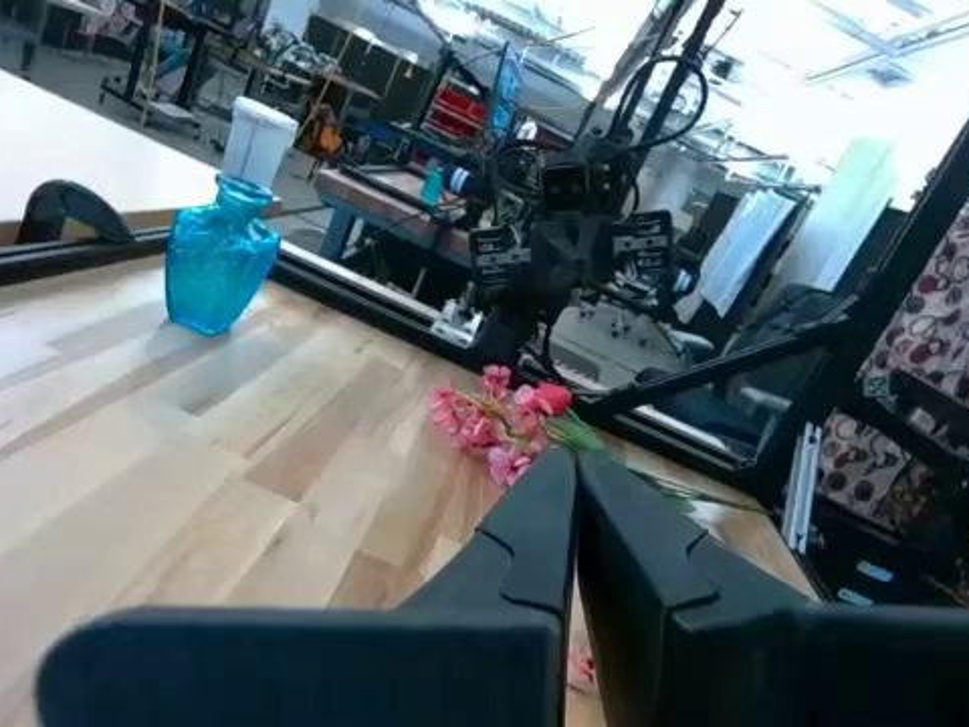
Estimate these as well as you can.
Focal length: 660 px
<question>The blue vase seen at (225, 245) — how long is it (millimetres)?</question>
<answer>Around 131 millimetres</answer>
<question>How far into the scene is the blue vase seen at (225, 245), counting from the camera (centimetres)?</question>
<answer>Around 52.5 centimetres</answer>
